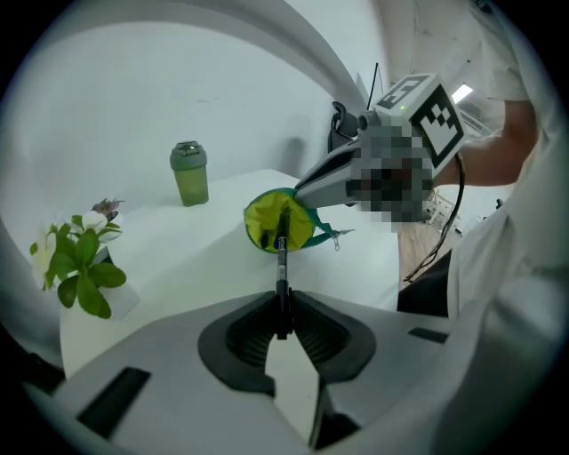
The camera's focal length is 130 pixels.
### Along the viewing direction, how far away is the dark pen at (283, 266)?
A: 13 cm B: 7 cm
A: 13 cm

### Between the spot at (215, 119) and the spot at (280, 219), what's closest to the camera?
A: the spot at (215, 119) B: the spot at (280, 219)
B: the spot at (280, 219)

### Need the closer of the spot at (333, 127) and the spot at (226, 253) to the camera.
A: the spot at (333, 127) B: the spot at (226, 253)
B: the spot at (226, 253)

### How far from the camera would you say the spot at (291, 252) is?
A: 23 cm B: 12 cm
A: 23 cm

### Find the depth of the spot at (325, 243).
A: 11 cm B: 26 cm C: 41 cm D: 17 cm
B: 26 cm

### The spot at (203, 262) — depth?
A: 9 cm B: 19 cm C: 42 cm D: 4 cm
B: 19 cm

